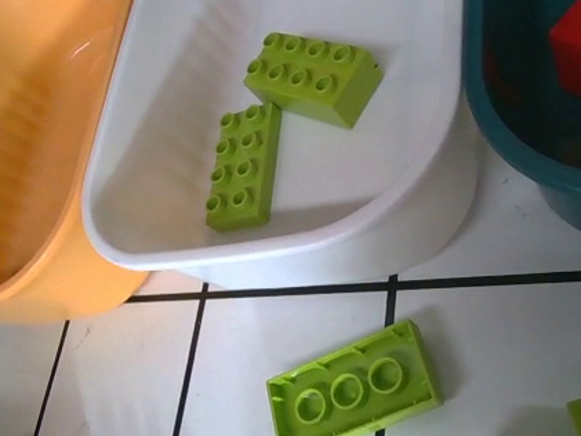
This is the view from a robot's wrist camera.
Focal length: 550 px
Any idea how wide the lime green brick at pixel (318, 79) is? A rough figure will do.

34 millimeters

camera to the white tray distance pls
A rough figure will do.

278 millimeters

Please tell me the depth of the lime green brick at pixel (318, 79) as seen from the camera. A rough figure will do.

244 millimeters

